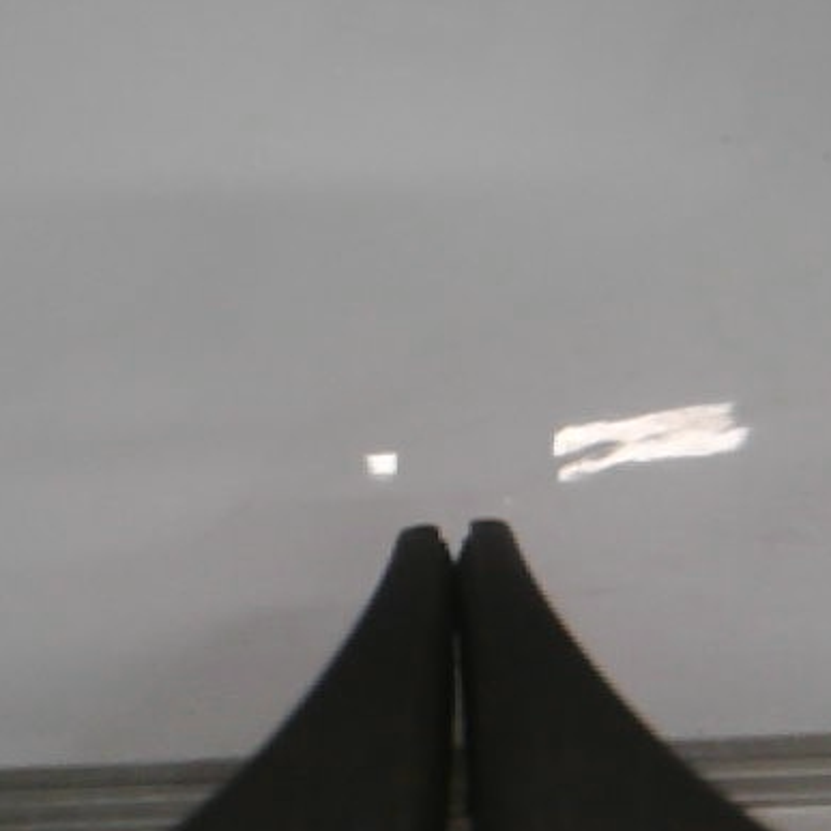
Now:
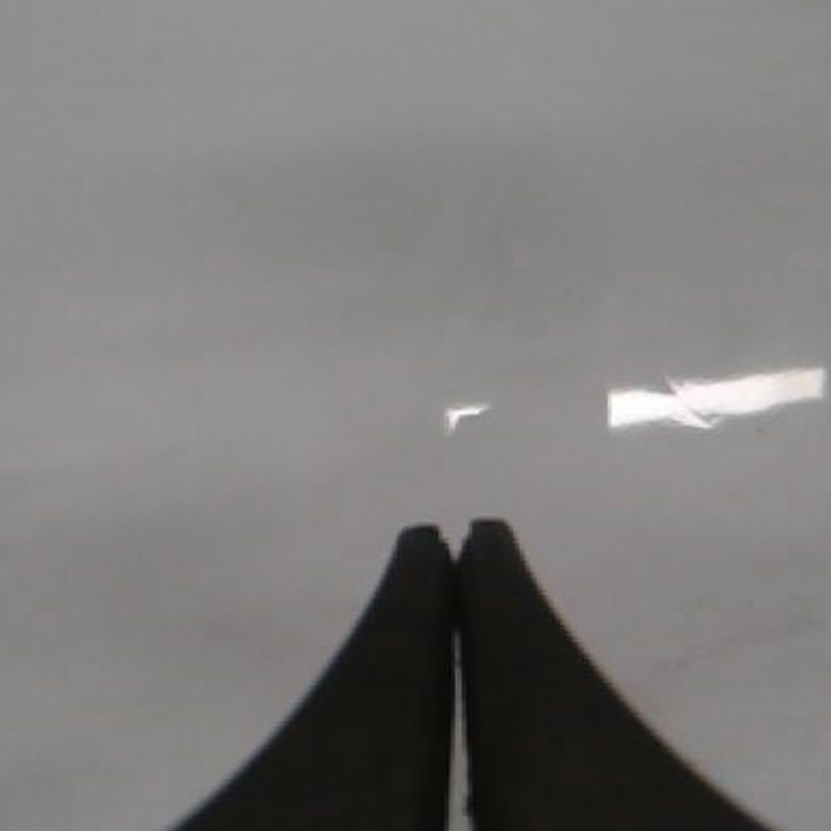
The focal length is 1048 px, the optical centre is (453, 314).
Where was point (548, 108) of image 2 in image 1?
out of view
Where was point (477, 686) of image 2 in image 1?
on the gripper
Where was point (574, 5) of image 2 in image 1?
out of view
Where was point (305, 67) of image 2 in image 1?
out of view
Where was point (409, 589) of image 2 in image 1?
on the gripper
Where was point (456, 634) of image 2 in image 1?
on the gripper
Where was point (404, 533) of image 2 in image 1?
on the gripper
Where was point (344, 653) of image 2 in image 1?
on the gripper
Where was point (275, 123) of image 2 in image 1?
out of view
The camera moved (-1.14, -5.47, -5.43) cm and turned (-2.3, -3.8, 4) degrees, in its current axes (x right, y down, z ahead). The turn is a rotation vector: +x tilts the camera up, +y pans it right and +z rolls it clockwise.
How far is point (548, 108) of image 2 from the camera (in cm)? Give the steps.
In image 1: out of view, so can't triangulate
Depth ~ 21.7 cm
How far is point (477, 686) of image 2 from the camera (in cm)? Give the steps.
In image 1: it moves with the camera, so can't triangulate
Depth ~ 8.2 cm
